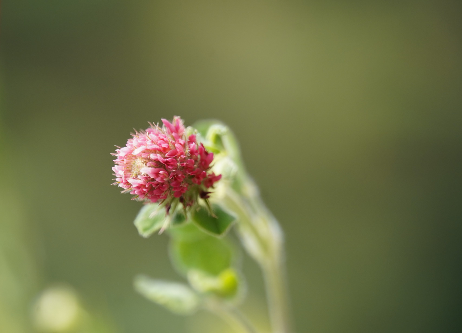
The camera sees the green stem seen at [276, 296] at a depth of 12.3 cm.
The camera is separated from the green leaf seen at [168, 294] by 11.8 cm.
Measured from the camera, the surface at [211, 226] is 10.0 cm away.
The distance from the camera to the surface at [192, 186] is 9.8 cm.
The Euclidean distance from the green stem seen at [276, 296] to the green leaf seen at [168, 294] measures 2.1 cm.
